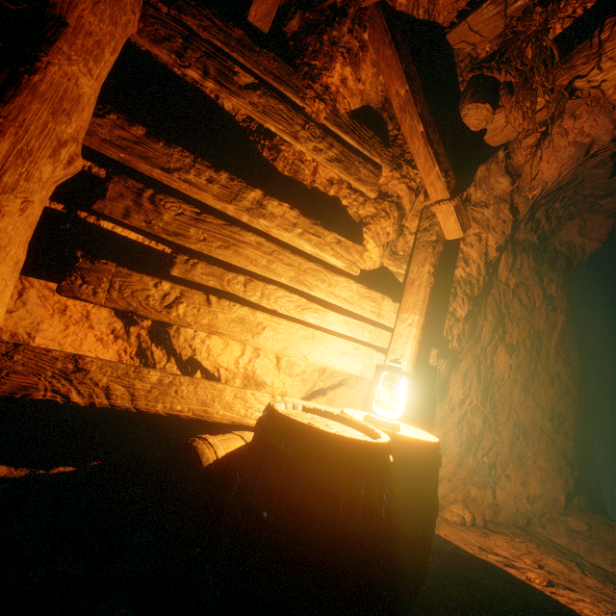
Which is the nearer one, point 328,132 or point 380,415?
point 380,415

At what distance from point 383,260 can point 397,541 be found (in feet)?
7.20

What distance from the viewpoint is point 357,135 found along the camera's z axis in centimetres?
256

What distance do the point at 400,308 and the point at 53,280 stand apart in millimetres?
2528

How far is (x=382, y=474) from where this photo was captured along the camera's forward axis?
1.24m

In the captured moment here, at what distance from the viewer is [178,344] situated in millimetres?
2334

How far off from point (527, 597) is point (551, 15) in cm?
431

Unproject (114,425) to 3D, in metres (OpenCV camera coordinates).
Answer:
(-1.44, 0.87, 2.28)

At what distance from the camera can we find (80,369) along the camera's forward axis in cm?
162

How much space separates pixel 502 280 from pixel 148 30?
443 cm

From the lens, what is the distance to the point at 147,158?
178cm

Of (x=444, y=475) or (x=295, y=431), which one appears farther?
(x=444, y=475)

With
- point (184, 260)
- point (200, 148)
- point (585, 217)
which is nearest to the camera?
point (184, 260)

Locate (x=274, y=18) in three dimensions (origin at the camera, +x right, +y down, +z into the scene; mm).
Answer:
(-247, -2151, 2291)

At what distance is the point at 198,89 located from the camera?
2205mm

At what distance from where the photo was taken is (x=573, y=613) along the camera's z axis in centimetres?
226

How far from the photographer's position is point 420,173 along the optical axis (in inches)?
101

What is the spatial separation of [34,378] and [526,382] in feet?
17.8

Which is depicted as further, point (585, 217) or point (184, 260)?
point (585, 217)

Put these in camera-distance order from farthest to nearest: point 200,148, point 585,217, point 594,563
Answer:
point 585,217, point 594,563, point 200,148

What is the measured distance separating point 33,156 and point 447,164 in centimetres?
263

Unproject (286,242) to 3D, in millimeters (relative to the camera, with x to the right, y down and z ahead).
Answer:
(-160, -487, 2275)

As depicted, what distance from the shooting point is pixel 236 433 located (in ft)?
6.61
